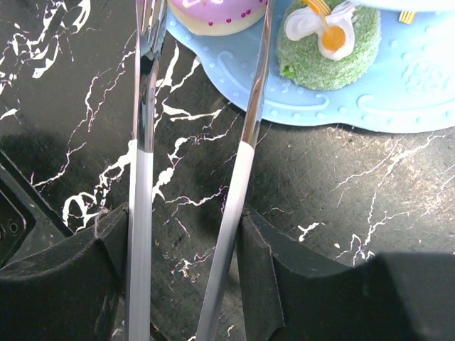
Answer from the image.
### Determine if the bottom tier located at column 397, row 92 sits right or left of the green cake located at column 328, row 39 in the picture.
right

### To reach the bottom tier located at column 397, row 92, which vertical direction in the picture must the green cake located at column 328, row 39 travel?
down

